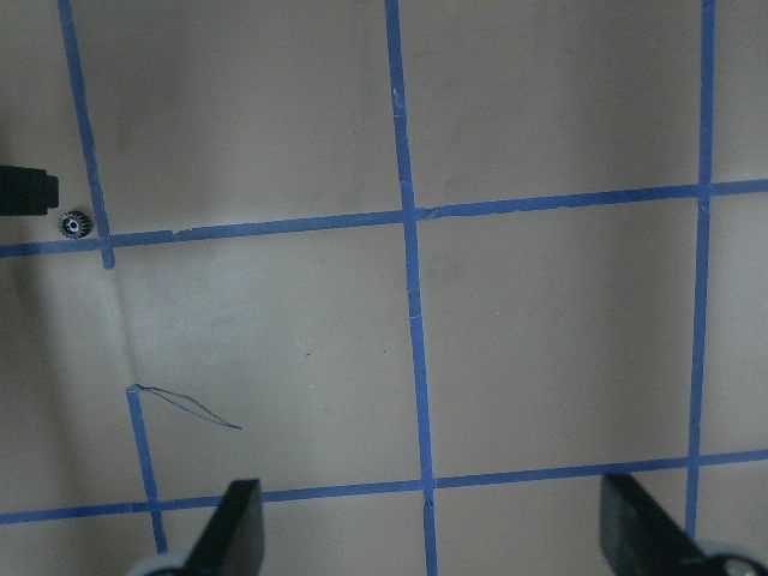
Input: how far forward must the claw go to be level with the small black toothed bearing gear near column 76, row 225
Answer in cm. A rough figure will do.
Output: 29 cm
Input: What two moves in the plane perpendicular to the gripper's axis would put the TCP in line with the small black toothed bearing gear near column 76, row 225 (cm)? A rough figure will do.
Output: left: 26 cm / up: 8 cm
